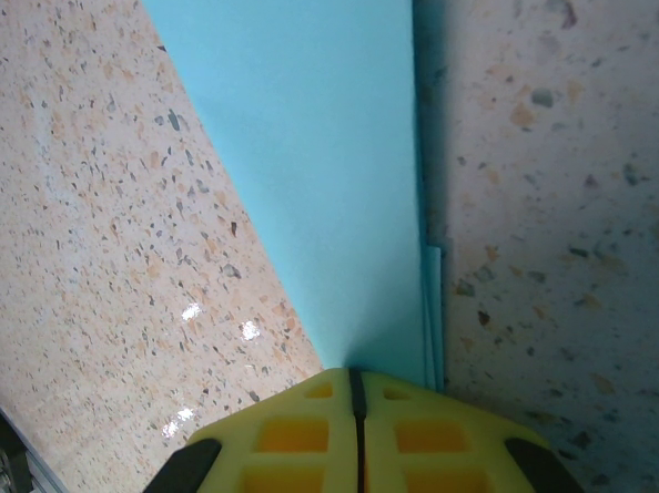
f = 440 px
> Hey, is the hand aimed at the paper @ (292,54) to within about 3 centimetres? Yes or no?
No
> Along the approach vector, what's the offset from the TCP to the paper @ (292,54)? Roughly is fine.
1 centimetre
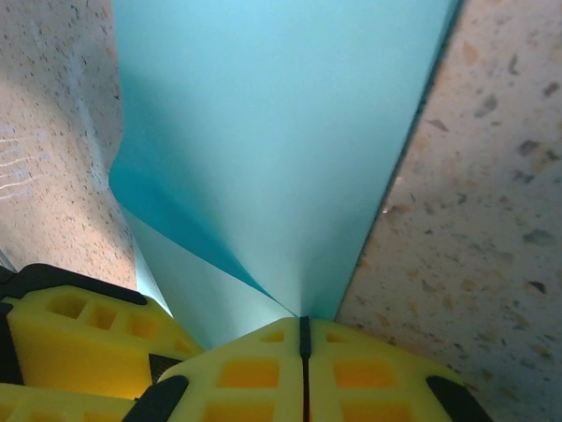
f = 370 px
> Along the approach vector, what's the offset from the TCP to the paper @ (273,87)? Roughly is fine.
1 centimetre
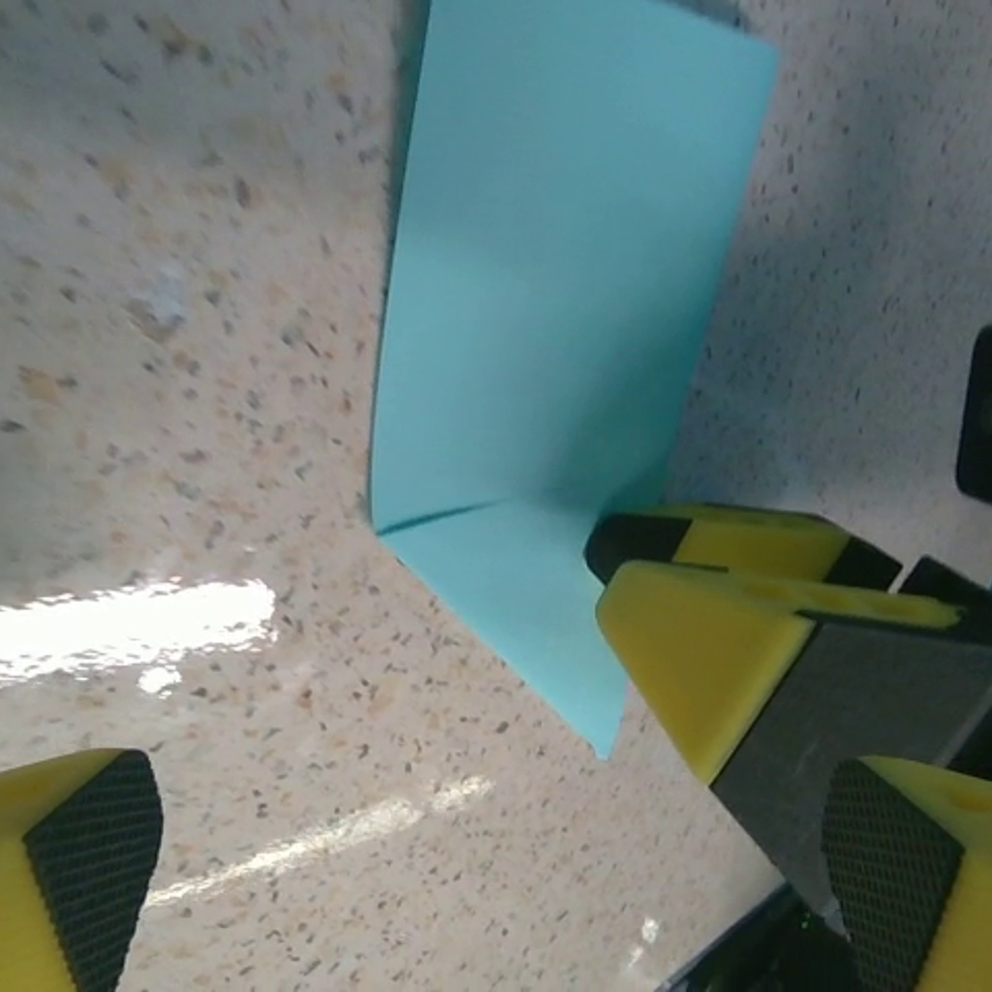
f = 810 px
> Along the approach vector, what's the offset from the TCP to the paper @ (587,129)? Roughly is fine.
10 centimetres
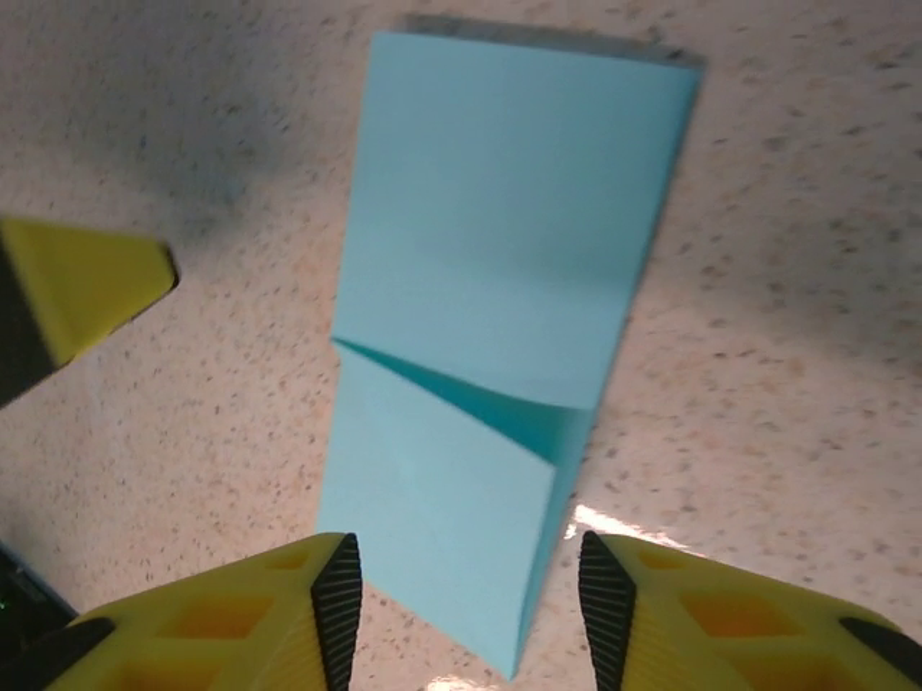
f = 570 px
> Along the approach vector, what's the offset from the TCP to the paper @ (513,166)? Roughly is fine.
10 centimetres
